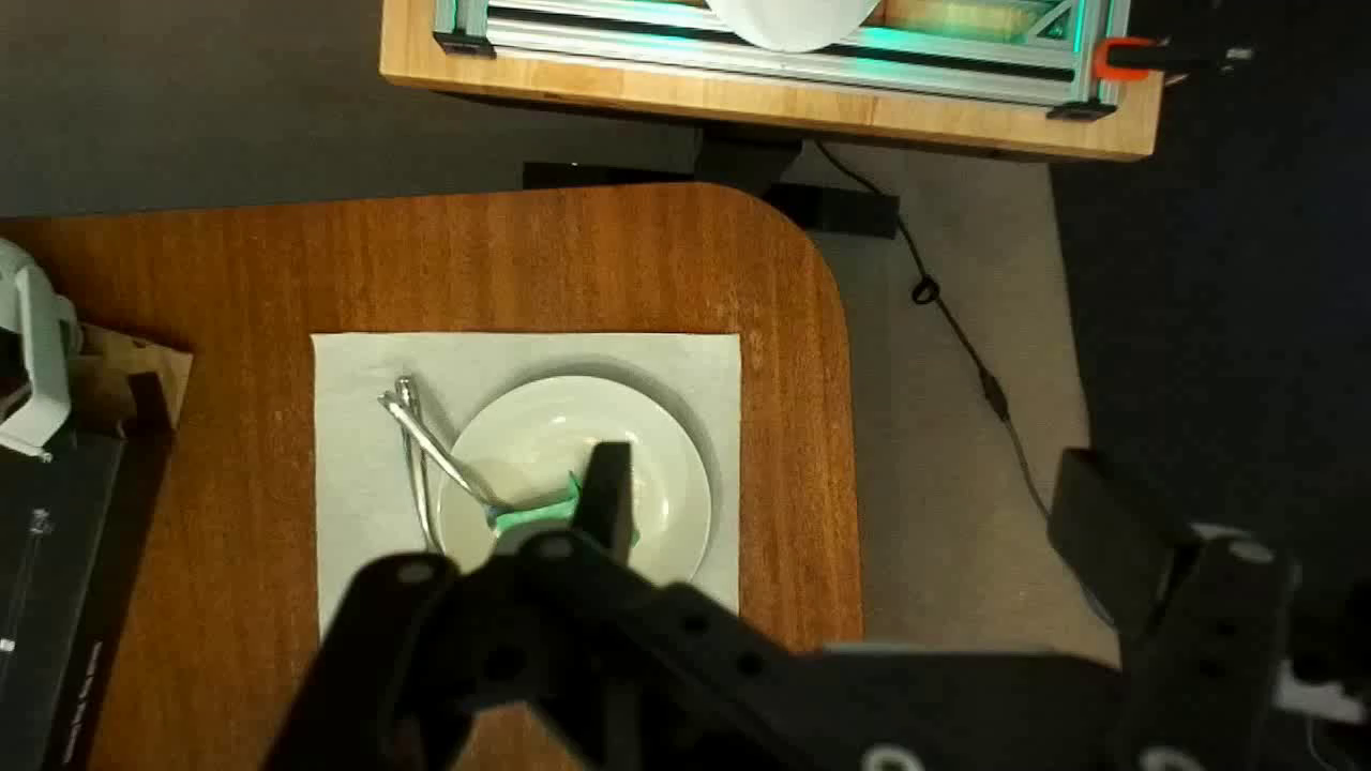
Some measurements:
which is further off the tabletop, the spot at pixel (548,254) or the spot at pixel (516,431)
It's the spot at pixel (516,431).
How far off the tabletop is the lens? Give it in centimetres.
The camera is at 66.2cm.
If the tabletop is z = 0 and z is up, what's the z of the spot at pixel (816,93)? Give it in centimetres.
Its height is 2.7cm.
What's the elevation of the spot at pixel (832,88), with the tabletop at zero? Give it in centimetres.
It's 2.8cm up.
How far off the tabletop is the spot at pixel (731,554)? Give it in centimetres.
Its height is 0.0cm.
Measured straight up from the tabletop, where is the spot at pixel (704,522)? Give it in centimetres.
Its height is 2.2cm.
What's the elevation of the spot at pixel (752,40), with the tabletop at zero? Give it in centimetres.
It's 6.0cm up.
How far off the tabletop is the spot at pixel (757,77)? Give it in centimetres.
It's 2.9cm up.
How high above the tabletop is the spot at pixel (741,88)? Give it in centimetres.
Its height is 2.6cm.
